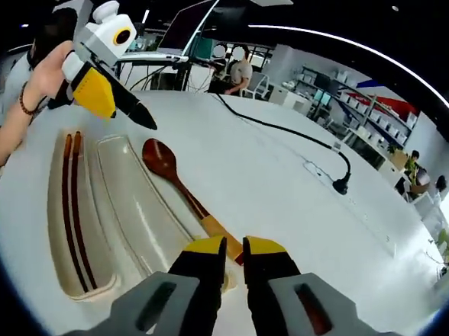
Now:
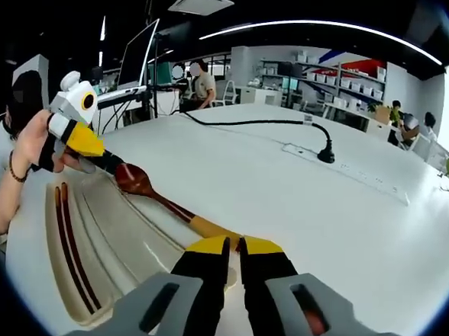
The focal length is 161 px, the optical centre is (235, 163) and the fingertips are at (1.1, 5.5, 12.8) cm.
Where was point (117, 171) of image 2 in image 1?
[146, 145]
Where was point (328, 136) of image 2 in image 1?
[349, 168]
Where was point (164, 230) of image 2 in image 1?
[180, 219]
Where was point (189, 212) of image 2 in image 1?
[204, 209]
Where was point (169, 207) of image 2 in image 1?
[188, 199]
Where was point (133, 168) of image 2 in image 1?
[162, 147]
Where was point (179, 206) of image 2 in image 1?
[196, 200]
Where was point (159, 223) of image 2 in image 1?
[176, 211]
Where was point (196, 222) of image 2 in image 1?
[208, 220]
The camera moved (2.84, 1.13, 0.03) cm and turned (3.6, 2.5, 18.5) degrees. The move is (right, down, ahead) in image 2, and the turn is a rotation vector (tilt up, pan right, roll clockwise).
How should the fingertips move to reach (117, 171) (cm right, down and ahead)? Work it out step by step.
Same point in image 1: (146, 145)
Lens distortion: too large to triangulate
Depth by eye ~ 16.4 cm
Right of the camera ~ -14.8 cm
Down from the camera ~ 1.0 cm
From the fingertips = (right, down, depth) - fingertips = (-14.8, 1.0, 16.4) - (1.1, 5.5, 12.8) = (-15.9, -4.5, 3.6) cm
Between the fingers? no
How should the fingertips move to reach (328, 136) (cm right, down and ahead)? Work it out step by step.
Same point in image 1: (349, 168)
Lens distortion: too large to triangulate
Depth by eye ~ 26.4 cm
Right of the camera ~ 17.6 cm
Down from the camera ~ -5.3 cm
From the fingertips = (right, down, depth) - fingertips = (17.6, -5.3, 26.4) - (1.1, 5.5, 12.8) = (16.5, -10.8, 13.6) cm
Between the fingers? no
